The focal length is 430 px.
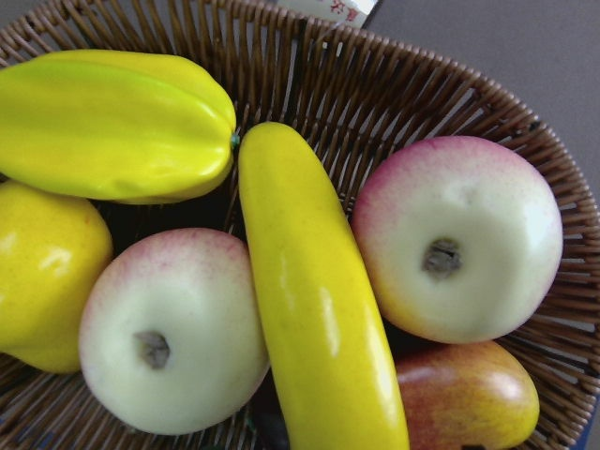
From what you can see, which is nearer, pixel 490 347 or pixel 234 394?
pixel 234 394

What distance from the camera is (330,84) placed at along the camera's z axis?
0.655 ft

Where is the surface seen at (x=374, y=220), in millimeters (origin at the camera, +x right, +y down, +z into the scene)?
(27, -1, 157)

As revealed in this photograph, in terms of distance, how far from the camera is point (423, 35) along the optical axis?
223 mm

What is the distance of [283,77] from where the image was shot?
0.662ft

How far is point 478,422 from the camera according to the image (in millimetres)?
171

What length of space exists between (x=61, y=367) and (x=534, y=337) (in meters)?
0.218

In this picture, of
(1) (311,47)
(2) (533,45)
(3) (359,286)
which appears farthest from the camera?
(2) (533,45)

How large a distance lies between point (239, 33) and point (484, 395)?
0.596 ft

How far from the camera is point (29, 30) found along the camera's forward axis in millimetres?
184

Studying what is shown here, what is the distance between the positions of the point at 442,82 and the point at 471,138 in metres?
0.033

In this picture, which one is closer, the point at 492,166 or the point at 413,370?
the point at 492,166

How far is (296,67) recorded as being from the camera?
0.642 ft

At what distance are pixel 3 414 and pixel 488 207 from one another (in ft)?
0.745

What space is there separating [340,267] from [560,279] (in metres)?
0.116

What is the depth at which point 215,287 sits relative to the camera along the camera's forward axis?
15.5 centimetres

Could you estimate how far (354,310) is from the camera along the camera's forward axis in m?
0.139

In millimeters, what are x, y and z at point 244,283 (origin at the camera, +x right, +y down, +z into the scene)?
(-21, 22, 159)

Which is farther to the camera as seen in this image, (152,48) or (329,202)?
(152,48)

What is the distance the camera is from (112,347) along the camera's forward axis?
15.3 centimetres

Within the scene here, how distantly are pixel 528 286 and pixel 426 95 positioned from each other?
92 millimetres

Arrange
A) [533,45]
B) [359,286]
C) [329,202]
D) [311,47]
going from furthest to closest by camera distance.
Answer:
[533,45], [311,47], [329,202], [359,286]

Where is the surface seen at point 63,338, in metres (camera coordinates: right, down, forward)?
(-0.096, 0.047, 0.175)
